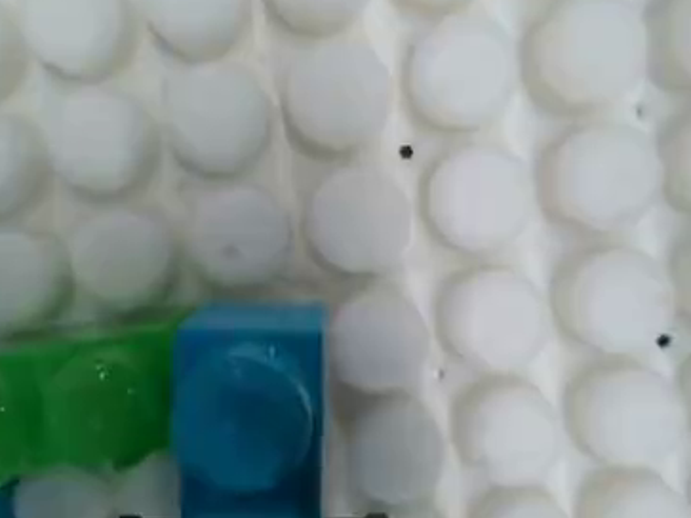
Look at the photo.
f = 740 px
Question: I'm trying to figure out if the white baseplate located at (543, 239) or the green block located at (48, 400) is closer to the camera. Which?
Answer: The green block.

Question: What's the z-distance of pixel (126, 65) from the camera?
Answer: 19.7 centimeters.

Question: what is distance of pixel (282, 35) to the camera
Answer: 19.7 centimeters.

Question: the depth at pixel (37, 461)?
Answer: 15.9 centimeters.

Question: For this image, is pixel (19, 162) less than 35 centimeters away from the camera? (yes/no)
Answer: Yes.

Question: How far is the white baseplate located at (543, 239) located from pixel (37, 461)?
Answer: 14.0 centimeters.

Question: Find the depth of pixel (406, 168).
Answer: 20.4 centimeters.

